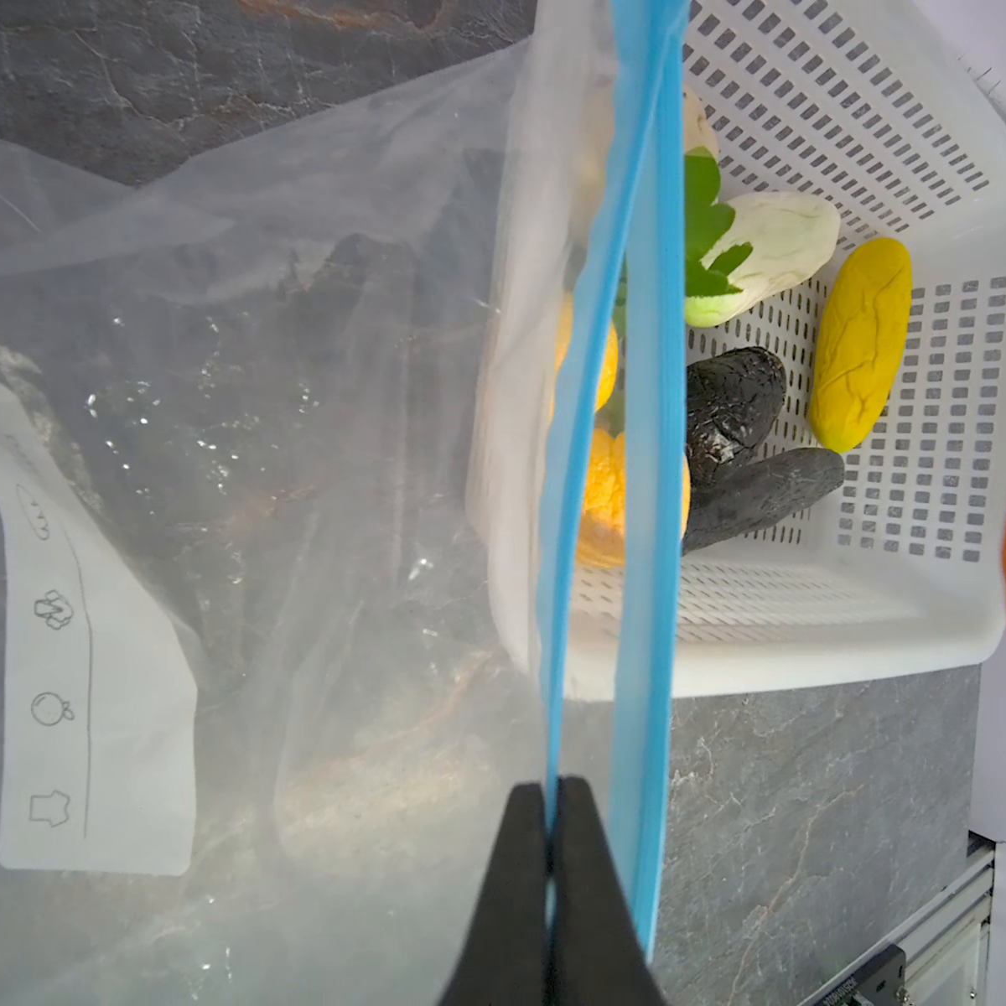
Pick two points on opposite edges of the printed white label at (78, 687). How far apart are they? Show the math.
Physical size ≈ 14.7 cm
Endpoints: (18, 401), (117, 871)
Size in the image = sqrt((117 - 18)^2 + (871 - 401)^2) = 480 px
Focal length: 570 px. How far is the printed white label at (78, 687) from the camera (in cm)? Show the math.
Depth = focal length * physical size / size in the image = 570 * 14.7 / 480 = 17.5 cm
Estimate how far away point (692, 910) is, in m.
0.353
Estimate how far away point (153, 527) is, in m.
0.192
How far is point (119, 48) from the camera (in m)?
0.180
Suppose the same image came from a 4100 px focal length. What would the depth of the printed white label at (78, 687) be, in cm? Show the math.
Depth = focal length * physical size / size in the image = 4100 * 14.7 / 480 = 125.6 cm
